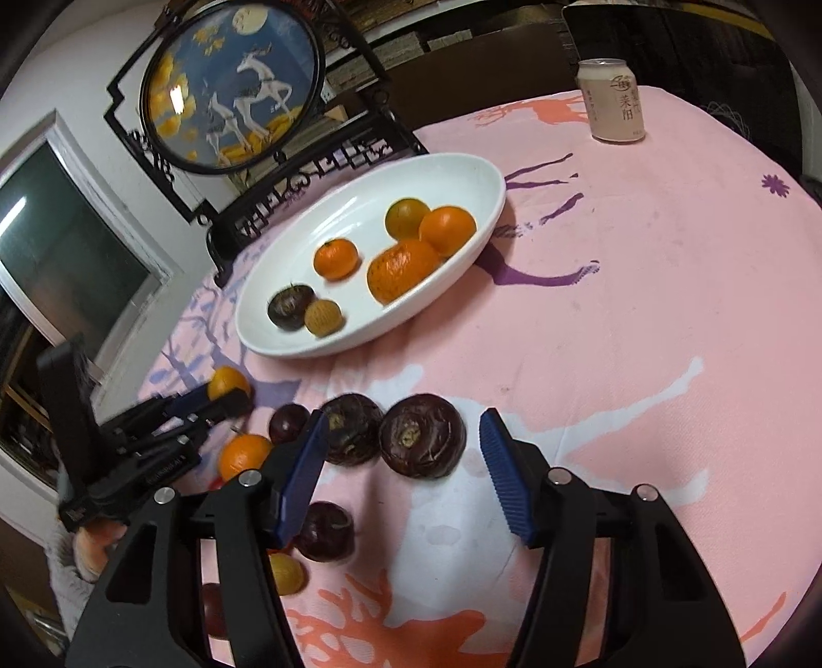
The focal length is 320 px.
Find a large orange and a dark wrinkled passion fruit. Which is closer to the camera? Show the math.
Large orange: pixel (400, 267), depth: about 17.3 cm
Dark wrinkled passion fruit: pixel (424, 430), depth: about 13.3 cm
Depths: 13.3 < 17.3
Answer: dark wrinkled passion fruit
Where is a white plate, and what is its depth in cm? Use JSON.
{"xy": [352, 212], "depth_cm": 33.5}
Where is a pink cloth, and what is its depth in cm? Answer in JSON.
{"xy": [637, 318], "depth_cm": 12.9}
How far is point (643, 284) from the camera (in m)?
0.14
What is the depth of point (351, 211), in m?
0.34
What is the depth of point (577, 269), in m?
0.17
